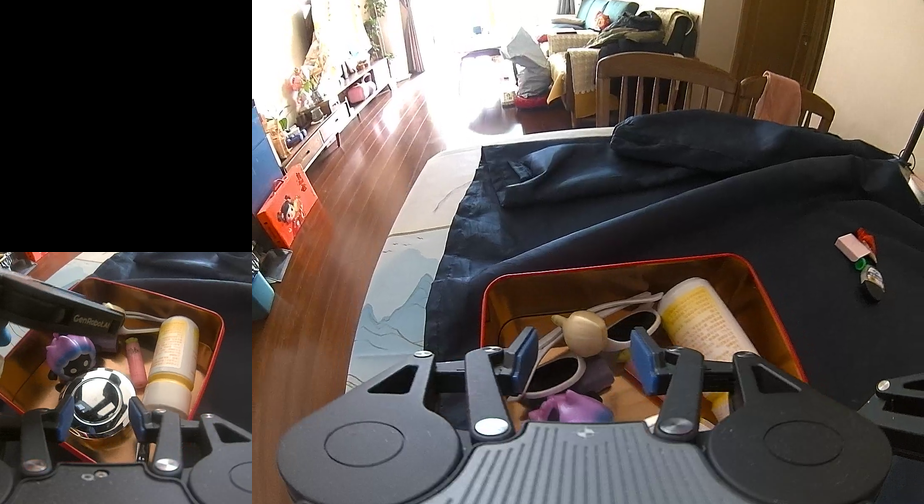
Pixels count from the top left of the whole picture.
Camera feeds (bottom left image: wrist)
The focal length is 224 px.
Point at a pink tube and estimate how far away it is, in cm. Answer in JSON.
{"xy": [136, 366], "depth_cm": 22.9}
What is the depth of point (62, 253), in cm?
204.1
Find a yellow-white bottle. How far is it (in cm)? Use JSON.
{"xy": [175, 354], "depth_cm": 19.7}
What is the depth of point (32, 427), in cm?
7.8
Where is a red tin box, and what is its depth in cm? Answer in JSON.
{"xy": [211, 317], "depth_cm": 21.1}
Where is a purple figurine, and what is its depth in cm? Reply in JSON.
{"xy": [73, 356], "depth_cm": 21.7}
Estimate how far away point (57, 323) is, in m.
0.110
